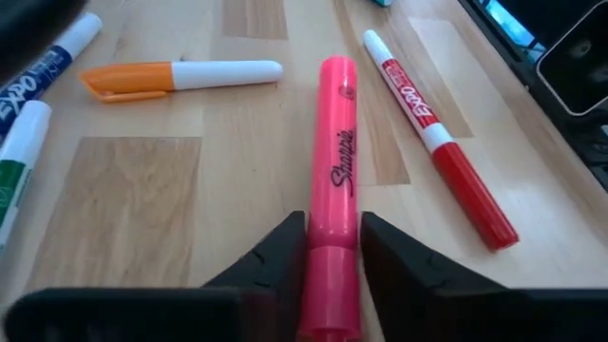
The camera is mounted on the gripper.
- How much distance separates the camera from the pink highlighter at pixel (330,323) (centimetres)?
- Estimated at 8.3 centimetres.
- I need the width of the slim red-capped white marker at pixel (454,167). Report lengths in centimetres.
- Close to 1.1 centimetres.
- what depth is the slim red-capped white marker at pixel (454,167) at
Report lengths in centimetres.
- The camera is 12.9 centimetres from the slim red-capped white marker at pixel (454,167).
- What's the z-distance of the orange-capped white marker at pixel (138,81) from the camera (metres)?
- Looks like 0.132 metres.
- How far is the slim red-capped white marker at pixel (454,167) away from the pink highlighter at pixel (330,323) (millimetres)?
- It comes to 84 millimetres.
